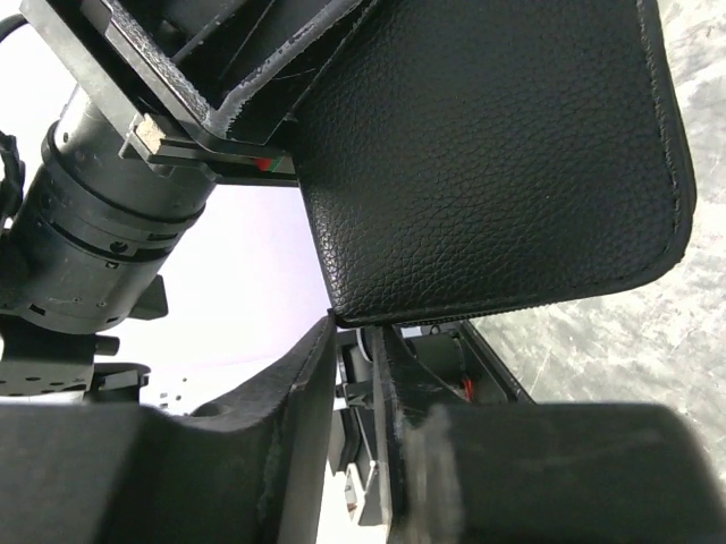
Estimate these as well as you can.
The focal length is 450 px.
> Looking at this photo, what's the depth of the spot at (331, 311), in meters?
0.139 meters
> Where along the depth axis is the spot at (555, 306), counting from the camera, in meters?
0.361 meters
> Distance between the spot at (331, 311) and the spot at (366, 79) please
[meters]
0.068 meters
